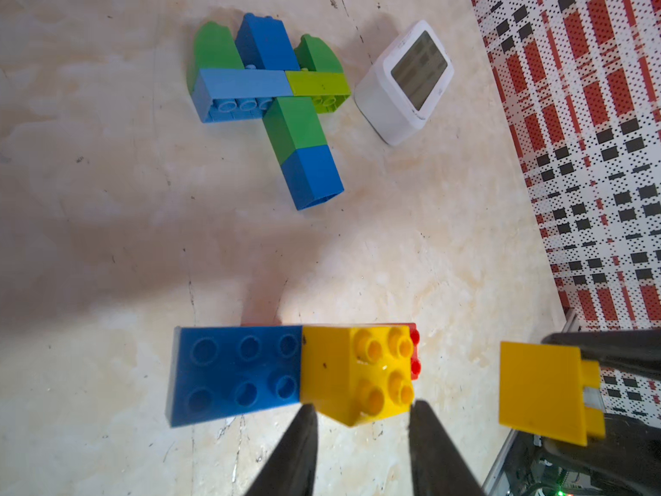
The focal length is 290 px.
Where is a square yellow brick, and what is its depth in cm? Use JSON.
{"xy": [356, 385], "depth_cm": 10.2}
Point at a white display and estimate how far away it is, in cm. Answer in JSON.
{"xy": [402, 86], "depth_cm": 29.3}
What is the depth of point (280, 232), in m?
0.237
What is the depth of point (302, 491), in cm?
7.4
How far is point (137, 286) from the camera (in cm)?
17.5
